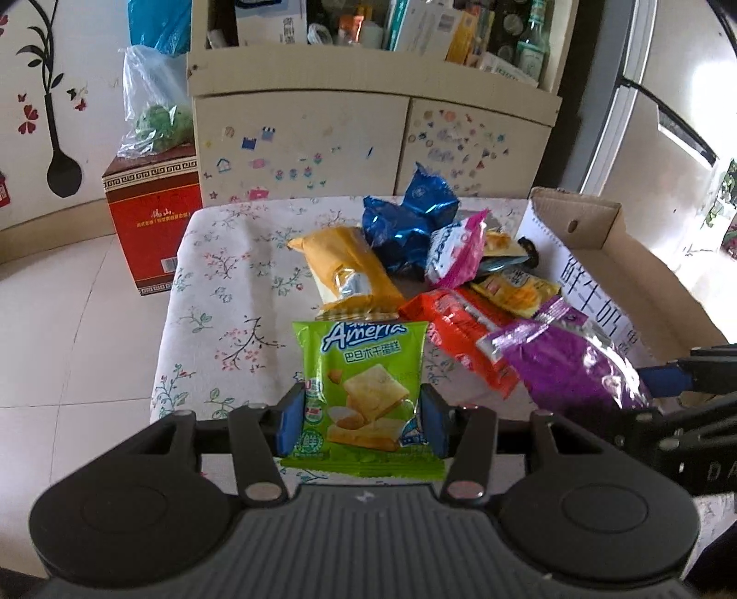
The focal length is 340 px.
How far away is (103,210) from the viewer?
75.1 cm

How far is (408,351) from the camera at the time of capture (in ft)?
0.50

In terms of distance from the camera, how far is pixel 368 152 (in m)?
0.42

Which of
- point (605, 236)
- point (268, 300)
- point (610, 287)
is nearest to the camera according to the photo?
point (268, 300)

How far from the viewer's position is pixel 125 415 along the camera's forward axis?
1.507 feet

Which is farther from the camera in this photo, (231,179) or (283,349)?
(231,179)

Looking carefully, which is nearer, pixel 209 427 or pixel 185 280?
pixel 209 427

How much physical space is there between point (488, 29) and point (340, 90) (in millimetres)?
286

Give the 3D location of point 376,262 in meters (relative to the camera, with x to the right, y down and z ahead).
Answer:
(0.010, -0.038, 0.276)

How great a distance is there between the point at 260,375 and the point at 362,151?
319 millimetres

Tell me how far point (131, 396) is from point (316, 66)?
1.908 feet

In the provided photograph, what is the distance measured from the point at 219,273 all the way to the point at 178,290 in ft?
0.14

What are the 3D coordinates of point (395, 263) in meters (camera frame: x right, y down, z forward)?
(0.029, -0.041, 0.311)

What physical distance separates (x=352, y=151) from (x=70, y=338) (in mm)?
693

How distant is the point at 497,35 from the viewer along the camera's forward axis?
1.281 ft

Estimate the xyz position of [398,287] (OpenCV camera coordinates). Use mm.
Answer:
(32, -20, 320)

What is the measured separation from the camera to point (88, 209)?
0.73 m

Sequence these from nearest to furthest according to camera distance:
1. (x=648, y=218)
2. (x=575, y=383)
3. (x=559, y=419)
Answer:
(x=559, y=419) → (x=575, y=383) → (x=648, y=218)

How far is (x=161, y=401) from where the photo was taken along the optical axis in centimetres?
21.0

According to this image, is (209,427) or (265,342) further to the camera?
(265,342)

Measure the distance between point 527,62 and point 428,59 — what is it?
206 millimetres

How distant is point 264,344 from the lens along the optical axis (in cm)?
25.1

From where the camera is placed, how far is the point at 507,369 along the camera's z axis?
0.690 ft
